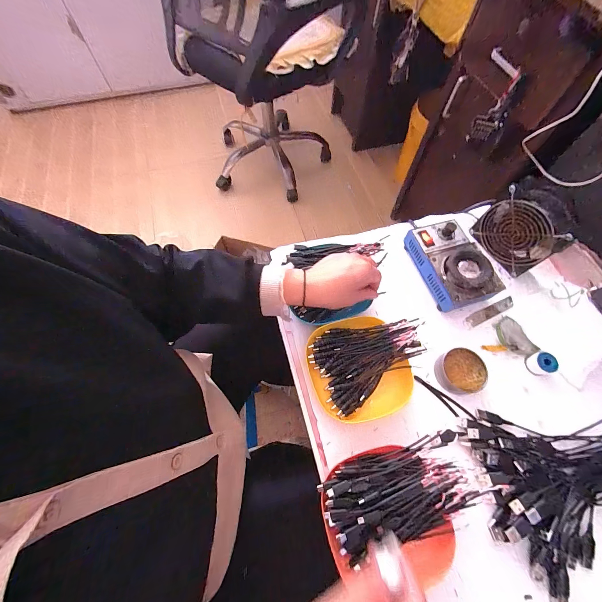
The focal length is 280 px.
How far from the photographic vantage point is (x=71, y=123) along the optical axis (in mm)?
1430

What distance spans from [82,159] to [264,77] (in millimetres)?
1294

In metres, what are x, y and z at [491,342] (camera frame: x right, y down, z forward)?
(0.302, 0.065, 0.439)

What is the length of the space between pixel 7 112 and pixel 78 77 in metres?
0.404

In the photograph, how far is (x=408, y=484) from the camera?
31.9cm

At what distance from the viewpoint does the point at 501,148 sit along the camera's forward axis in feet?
2.126

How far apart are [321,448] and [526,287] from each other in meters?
0.435

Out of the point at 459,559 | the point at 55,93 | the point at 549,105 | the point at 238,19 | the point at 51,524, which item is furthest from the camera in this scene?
the point at 55,93

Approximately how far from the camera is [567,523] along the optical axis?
334 mm

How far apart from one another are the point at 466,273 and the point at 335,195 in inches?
40.85

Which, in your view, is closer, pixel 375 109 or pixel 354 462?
pixel 354 462

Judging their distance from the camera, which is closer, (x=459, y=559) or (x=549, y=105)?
(x=459, y=559)

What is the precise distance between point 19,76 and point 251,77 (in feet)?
4.270

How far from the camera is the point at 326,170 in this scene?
1298 millimetres

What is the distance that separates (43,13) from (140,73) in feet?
1.241

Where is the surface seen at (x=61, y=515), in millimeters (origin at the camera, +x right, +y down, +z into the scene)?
(-144, 129, 167)

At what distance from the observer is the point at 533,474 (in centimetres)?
34.9

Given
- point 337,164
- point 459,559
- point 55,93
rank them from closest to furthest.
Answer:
point 459,559 < point 337,164 < point 55,93

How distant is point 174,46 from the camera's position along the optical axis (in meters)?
0.902

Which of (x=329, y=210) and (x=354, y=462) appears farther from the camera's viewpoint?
(x=329, y=210)

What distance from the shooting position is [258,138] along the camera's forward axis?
3.986ft

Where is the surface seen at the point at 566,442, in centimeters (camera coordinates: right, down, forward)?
(35.9, 19.1, 37.5)

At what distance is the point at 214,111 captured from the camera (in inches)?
54.53
